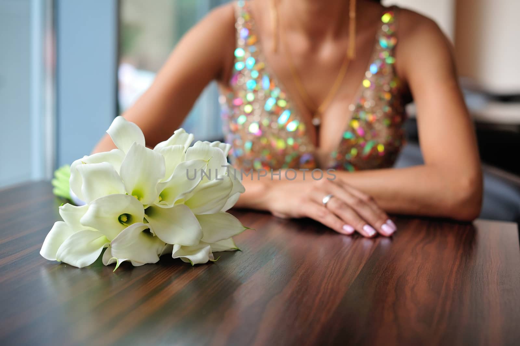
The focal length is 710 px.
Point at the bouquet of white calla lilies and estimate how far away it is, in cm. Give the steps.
Position in the image: (148, 202)
Endpoints: (54, 224), (241, 183)
Size in the image = sqrt((241 - 54)**2 + (224 - 183)**2) = 191 px
True size ~ 22.0 cm
Depth = focal length * true size / size in the image = 710 * 22.0 / 191 = 81.8 cm
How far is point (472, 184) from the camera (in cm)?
117.2
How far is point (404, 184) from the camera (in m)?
1.15
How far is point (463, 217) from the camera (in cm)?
113.9
